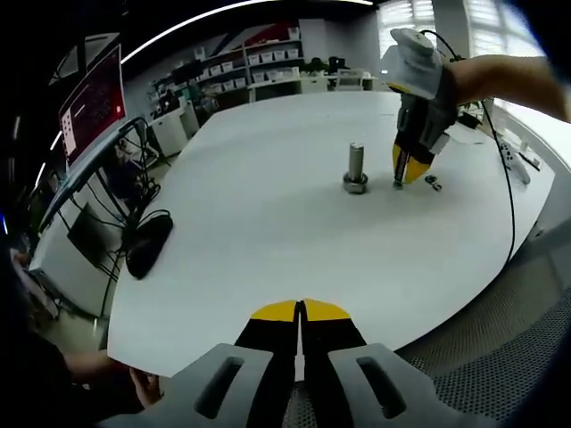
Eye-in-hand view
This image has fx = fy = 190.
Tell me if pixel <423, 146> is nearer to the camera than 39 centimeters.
Yes
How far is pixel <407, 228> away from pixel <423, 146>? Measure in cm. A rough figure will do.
11
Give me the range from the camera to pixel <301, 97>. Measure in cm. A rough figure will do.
86
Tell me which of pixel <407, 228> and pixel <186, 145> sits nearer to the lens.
pixel <407, 228>
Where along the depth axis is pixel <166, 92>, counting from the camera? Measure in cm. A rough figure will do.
310
